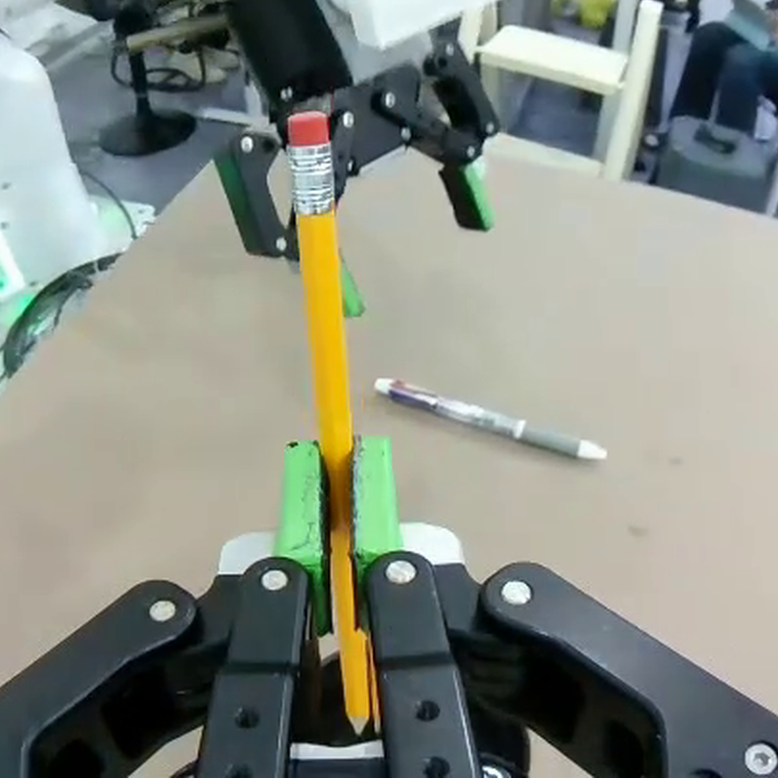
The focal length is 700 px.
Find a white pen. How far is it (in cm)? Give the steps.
Position in the image: (485, 417)
Opposite edges: (375, 384), (605, 458)
Apparent size = √((605 − 375)² + (458 − 384)²) = 242 px
True size ≈ 14.3 cm
Depth = focal length × true size ÷ apparent size = 700 × 14.3 ÷ 242 = 41.4 cm
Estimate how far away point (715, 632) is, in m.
0.29
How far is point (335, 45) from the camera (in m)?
0.27
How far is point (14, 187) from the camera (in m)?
0.64
